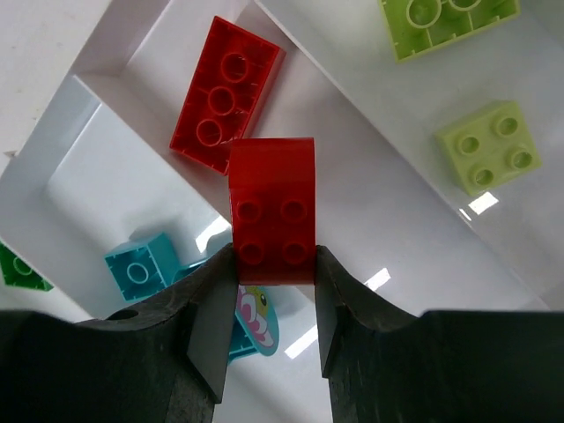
Camera-wise, the long red brick seen at (224, 97) or the teal-blue cube seen at (140, 263), which is closer? -> the long red brick
Camera-wise, the spot at (104, 223) or the spot at (289, 197), which is closer? -> the spot at (289, 197)
Camera-wise, the spot at (50, 130) or the spot at (251, 366), which is closer? -> the spot at (50, 130)
Camera-wise, the spot at (257, 356) or the spot at (104, 134), which is closer? -> the spot at (104, 134)
What is the distance between the camera and the spot at (118, 300)? -> ~21.2 centimetres
Q: distance between the long red brick seen at (224, 97) and the spot at (104, 223)? -> ~11.7 centimetres
How far is the spot at (104, 134) to the teal-blue cube seen at (140, 263)? -> ~7.7 centimetres
